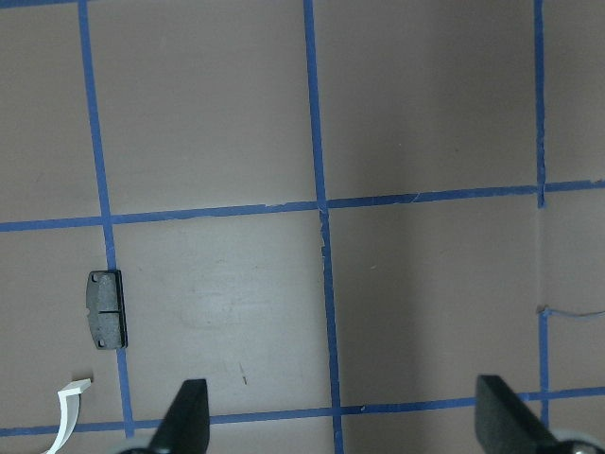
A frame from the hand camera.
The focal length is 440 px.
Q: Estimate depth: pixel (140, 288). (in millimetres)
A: 493 mm
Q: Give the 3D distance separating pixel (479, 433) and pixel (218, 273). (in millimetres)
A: 382 mm
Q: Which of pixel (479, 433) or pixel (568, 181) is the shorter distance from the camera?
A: pixel (479, 433)
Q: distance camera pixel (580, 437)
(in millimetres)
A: 510 mm
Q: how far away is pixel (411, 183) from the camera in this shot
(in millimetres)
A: 483 mm
